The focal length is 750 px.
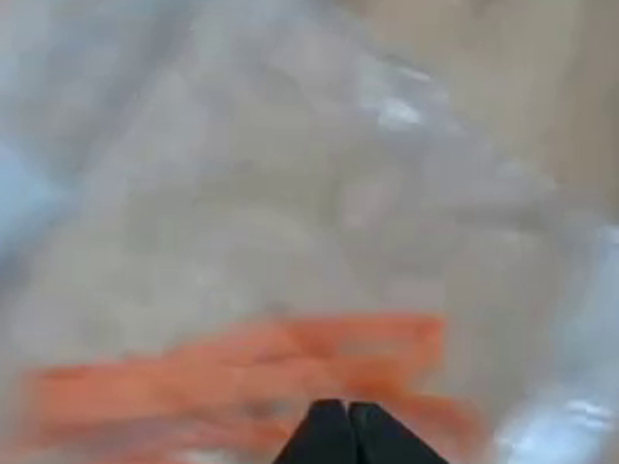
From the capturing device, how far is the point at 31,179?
0.15m

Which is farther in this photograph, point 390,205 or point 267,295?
point 390,205

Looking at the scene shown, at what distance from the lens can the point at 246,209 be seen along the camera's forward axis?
0.17 m

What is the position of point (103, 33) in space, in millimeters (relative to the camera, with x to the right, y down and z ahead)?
(-49, -46, 180)

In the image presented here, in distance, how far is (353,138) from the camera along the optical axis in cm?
18.9

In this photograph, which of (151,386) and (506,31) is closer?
(151,386)

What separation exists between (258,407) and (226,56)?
9.1 cm

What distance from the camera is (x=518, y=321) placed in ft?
0.57

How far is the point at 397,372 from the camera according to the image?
6.12 inches

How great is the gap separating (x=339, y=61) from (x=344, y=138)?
0.086ft

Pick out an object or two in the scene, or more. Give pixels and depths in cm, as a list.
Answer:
- zip bag [223,230]: 16.1 cm

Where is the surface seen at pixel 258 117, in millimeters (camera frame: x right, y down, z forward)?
(-12, -27, 182)

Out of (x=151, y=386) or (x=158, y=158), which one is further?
(x=158, y=158)

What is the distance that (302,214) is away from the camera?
6.71 inches

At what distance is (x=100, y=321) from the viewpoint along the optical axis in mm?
139

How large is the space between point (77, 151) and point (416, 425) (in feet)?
0.30

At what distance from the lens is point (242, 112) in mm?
181

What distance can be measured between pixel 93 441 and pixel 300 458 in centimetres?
6.0
